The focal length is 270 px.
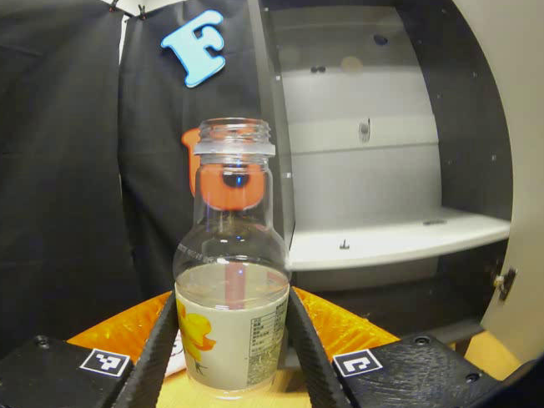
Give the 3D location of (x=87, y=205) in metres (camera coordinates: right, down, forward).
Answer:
(-0.543, 0.021, 0.654)

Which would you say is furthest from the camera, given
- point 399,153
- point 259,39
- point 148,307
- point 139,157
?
point 139,157

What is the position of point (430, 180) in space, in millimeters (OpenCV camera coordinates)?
(340, -45, 495)

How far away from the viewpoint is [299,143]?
515 mm

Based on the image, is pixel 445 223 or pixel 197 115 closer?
pixel 445 223

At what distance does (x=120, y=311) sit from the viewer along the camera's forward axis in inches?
28.55

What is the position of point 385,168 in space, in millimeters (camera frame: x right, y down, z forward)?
(233, -74, 503)

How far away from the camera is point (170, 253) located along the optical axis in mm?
797

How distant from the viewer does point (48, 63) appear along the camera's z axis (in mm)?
471

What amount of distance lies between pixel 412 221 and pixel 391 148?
6.85 inches

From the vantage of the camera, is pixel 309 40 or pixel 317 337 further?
pixel 309 40

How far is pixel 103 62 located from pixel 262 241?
96.8 cm

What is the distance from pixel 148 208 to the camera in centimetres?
77.3

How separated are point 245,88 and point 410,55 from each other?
1.575 feet

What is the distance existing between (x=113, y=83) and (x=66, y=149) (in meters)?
0.326

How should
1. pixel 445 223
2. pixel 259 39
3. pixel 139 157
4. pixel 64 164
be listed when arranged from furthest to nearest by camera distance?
1. pixel 139 157
2. pixel 64 164
3. pixel 445 223
4. pixel 259 39

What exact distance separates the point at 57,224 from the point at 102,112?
16.94 inches

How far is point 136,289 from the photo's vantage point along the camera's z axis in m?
0.792

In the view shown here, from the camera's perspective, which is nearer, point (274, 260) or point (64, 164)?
point (274, 260)

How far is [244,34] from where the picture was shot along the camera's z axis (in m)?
0.715

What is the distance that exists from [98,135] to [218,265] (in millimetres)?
817

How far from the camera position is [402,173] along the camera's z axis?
50.0 cm

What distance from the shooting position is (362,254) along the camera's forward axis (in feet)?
0.949
